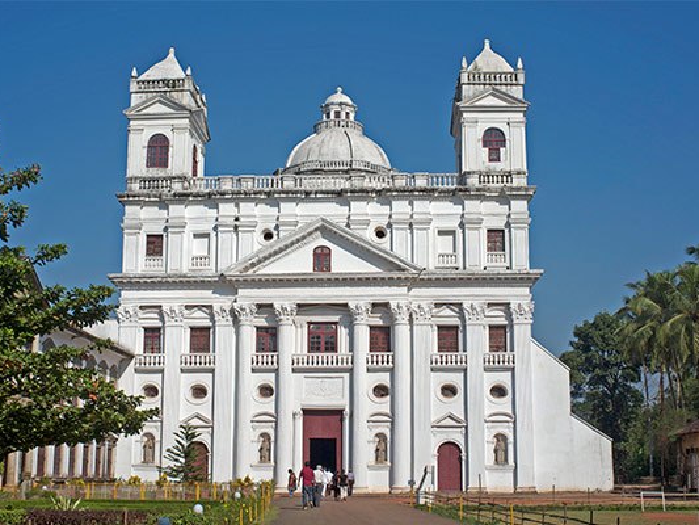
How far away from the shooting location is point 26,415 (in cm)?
2344

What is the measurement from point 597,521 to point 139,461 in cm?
2811

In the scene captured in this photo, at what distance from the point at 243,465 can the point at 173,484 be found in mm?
10006

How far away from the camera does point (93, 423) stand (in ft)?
82.4

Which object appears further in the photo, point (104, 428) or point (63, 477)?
point (63, 477)

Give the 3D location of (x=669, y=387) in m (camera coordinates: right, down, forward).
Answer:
(20.81, 8.15, 68.48)

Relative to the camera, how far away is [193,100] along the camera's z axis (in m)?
56.4

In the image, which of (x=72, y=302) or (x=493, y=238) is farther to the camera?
(x=493, y=238)

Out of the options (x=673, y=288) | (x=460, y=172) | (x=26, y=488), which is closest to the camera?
(x=26, y=488)

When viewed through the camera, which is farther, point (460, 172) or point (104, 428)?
point (460, 172)

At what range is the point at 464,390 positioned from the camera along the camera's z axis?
169 feet

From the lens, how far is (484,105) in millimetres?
54010

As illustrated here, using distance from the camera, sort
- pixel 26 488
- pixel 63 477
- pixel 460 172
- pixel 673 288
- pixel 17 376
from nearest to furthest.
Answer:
pixel 17 376 < pixel 26 488 < pixel 63 477 < pixel 460 172 < pixel 673 288

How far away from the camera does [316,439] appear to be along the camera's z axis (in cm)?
5160

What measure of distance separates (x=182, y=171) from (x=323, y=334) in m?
11.4

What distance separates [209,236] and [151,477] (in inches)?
489

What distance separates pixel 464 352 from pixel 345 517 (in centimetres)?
2059

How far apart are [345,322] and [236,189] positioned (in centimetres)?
885

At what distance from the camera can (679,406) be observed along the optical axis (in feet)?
223

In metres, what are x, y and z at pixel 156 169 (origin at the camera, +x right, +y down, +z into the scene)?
(-10.17, -4.88, 54.91)

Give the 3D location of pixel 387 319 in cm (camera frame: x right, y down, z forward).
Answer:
(190, 285, 5227)

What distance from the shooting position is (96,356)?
5080 cm

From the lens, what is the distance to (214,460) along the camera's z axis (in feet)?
167
